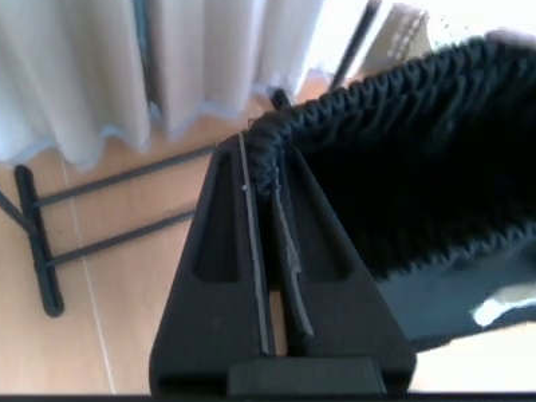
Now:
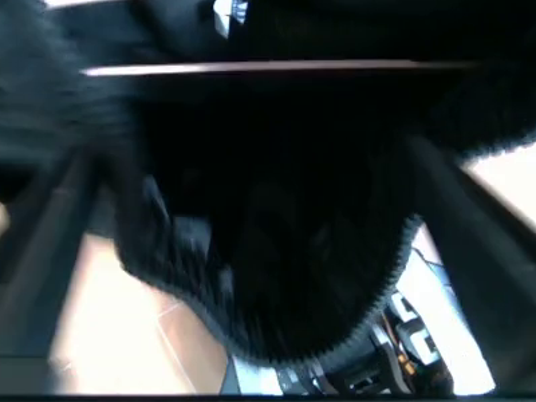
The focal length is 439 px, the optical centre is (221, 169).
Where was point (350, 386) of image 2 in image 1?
out of view
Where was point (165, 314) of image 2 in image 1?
out of view
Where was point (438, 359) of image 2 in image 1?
out of view
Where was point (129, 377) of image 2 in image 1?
out of view
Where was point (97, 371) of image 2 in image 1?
out of view
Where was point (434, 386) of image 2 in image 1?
out of view
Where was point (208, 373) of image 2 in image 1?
out of view
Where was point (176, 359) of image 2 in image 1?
out of view
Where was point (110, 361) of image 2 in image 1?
out of view
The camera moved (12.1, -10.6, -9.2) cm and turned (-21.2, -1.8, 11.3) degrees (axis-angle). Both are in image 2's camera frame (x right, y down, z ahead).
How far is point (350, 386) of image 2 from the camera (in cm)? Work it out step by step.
Same point in image 1: out of view, so can't triangulate
Depth ≈ 92.2 cm
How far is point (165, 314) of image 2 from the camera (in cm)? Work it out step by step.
Same point in image 1: out of view, so can't triangulate
Depth ≈ 117.4 cm
